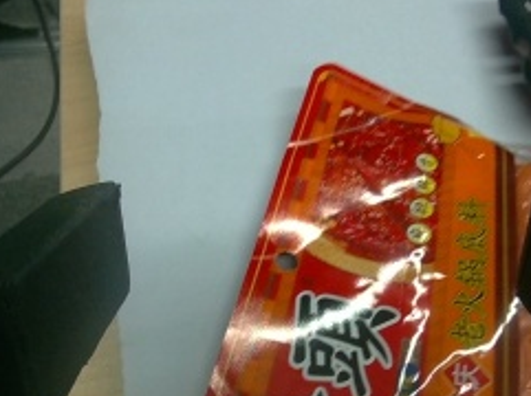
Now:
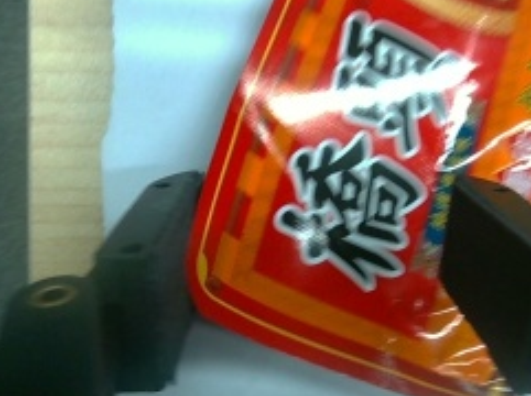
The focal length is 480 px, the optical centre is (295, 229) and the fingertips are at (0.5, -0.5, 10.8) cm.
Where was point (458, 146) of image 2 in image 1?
[405, 384]
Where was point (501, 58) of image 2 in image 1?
[428, 302]
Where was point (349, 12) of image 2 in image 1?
[297, 293]
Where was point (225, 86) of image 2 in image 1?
[203, 384]
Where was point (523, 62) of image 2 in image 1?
[447, 302]
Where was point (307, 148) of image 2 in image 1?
out of view
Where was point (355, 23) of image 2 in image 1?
[303, 300]
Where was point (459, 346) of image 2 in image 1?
out of view
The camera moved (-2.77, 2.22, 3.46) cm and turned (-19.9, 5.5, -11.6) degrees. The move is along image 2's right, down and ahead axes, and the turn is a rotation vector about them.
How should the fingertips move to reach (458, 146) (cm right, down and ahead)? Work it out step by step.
In image 1: (405, 384)
Lens distortion: small
With the camera's turn undone = (405, 384) rotated by (19.9, -5.5, 11.6) degrees = (338, 225)
Parallax in x = 338 - 458 = -120 px
Pixels from centre = 338 - 295 = 43 px
Depth = (focal length * move right - pixels from centre * move ahead) / parallax = (480 * (-2.77) - 43 * 3.46) / (-120) = (-1329.6 - 148.78) / (-120) = -1478.38 / (-120) = 12.3 cm
Right of the camera = (x - centre x) * depth / focal length = (458 - 295) * 12.3 / 480 = 4.2 cm
Down from the camera = (y - centre y) * depth / focal length = (146 - 229) * 12.3 / 480 = -2.1 cm
From the fingertips = (right, down, depth) - fingertips = (4.2, -2.1, 12.3) - (0.5, -0.5, 10.8) = (3.7, -1.6, 1.5) cm
If I closed now, would that point be between the fingertips? no
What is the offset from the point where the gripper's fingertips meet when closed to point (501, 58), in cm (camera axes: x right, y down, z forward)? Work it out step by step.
In image 1: (428, 302)
Lens distortion: small
With the camera's turn undone = (428, 302) rotated by (19.9, -5.5, 11.6) degrees = (379, 155)
Parallax in x = 379 - 501 = -122 px
Pixels from centre = 379 - 295 = 84 px
Depth = (focal length * move right - pixels from centre * move ahead) / parallax = (480 * (-2.77) - 84 * 3.46) / (-122) = (-1329.6 - 290.64) / (-122) = -1620.24 / (-122) = 13.3 cm
Right of the camera = (x - centre x) * depth / focal length = (501 - 295) * 13.3 / 480 = 5.7 cm
Down from the camera = (y - centre y) * depth / focal length = (58 - 229) * 13.3 / 480 = -4.7 cm
From the fingertips = (right, down, depth) - fingertips = (5.7, -4.7, 13.3) - (0.5, -0.5, 10.8) = (5.2, -4.2, 2.5) cm
If I closed now, would that point be between the fingertips? no
